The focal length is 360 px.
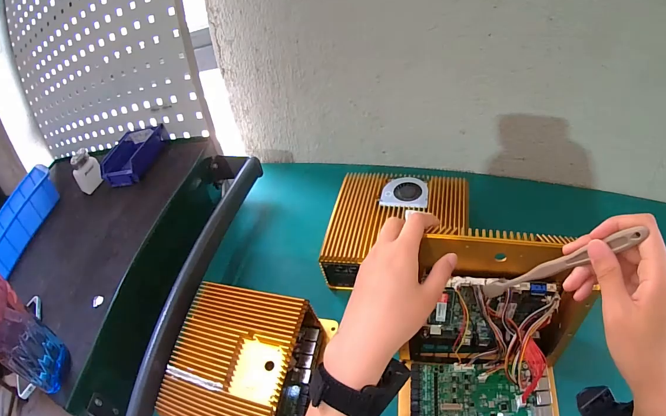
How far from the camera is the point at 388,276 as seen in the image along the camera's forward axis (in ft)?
0.890

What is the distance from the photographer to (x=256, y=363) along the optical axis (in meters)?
0.371

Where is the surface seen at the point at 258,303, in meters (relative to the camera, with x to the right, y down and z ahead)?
(-0.092, 0.105, 0.411)

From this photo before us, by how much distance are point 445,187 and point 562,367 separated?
0.289 m

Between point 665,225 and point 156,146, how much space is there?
0.964 meters

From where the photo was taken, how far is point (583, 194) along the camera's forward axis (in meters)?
0.556

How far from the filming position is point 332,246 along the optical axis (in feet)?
1.493

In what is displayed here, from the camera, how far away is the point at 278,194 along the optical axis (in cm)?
64.8

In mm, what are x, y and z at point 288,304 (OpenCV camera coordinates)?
(-54, 105, 402)

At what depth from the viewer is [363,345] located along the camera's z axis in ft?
0.818

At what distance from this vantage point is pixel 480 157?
23.01 inches

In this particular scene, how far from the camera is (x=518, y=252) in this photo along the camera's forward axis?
30.5 cm

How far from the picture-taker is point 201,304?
0.431 meters

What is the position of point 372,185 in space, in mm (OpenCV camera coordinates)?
(55, -32, 514)

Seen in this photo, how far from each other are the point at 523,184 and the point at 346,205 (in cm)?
33.7
